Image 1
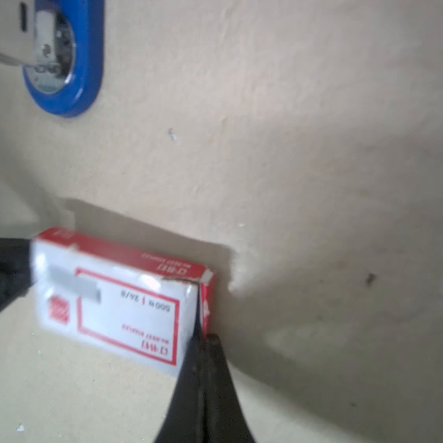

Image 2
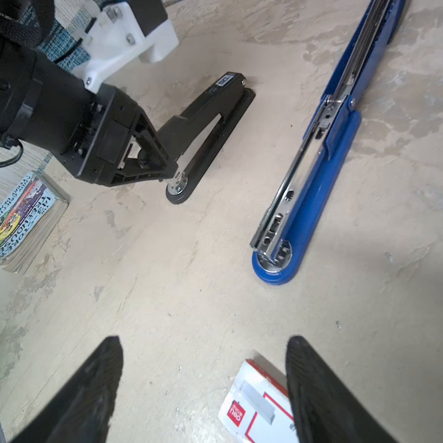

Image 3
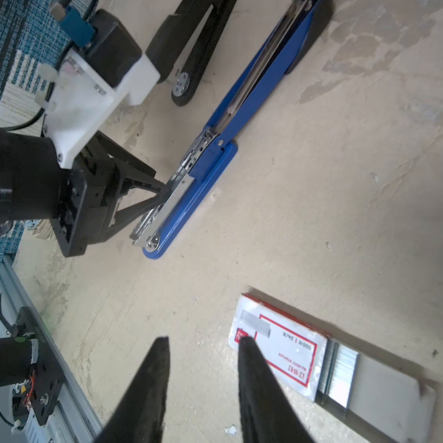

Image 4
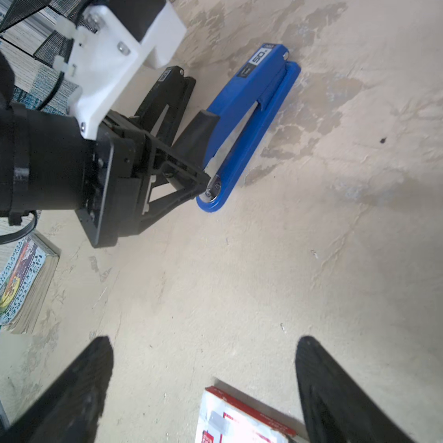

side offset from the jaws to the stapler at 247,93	40mm right.
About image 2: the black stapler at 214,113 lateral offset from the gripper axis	15mm right.
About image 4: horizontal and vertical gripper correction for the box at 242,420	27mm right, then 111mm down.
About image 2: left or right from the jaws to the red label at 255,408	Right.
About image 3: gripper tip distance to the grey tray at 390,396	130mm.
